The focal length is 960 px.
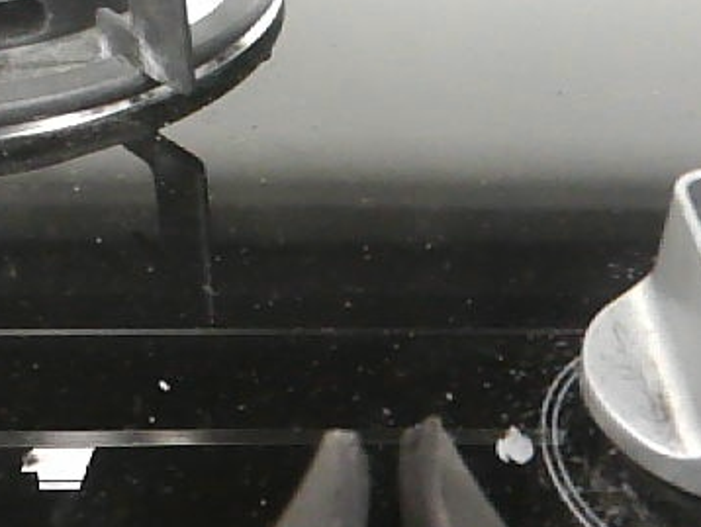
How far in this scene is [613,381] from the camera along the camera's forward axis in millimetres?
149

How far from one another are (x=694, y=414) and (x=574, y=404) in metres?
0.03

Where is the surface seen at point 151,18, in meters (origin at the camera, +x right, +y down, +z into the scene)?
(-0.047, -0.058, 0.229)

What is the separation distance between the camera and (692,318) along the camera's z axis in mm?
142

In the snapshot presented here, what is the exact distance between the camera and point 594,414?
15.2cm

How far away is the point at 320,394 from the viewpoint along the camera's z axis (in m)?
0.17

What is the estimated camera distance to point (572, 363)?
17.7 cm

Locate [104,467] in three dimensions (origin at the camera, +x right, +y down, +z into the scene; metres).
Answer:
(-0.040, 0.033, 0.162)

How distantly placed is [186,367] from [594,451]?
0.07 m

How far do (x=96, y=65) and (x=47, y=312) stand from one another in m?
0.08

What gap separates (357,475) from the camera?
9.9cm

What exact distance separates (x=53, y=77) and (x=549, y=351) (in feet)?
0.46

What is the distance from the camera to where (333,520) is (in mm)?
90

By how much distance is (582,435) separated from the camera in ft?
0.53

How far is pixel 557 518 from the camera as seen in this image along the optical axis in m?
0.15

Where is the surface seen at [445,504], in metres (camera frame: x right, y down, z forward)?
(0.009, 0.023, 0.093)
